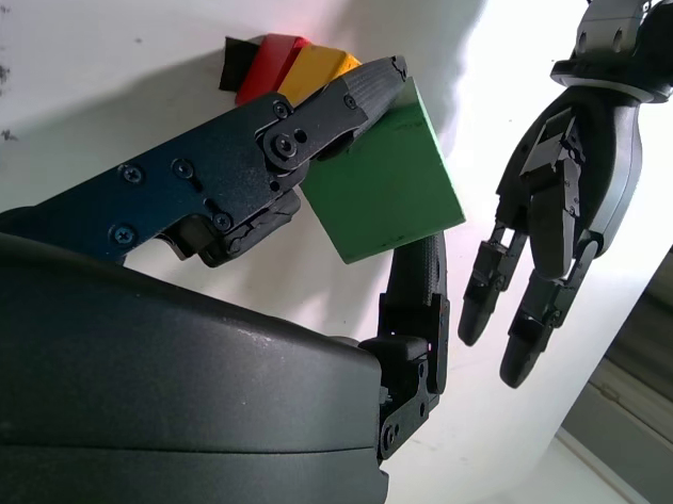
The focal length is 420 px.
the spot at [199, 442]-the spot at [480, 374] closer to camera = the spot at [199, 442]
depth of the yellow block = 19 cm
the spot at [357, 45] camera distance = 27 cm
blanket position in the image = blanket not visible
